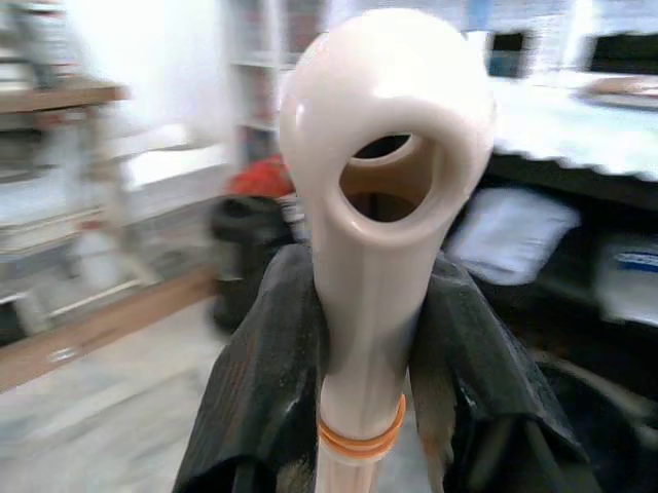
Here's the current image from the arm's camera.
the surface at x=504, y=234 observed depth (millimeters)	856
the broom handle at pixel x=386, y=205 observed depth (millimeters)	74
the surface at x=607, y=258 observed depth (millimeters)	801
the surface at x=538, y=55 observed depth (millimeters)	829
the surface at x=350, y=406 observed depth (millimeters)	96
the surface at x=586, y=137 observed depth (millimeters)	707
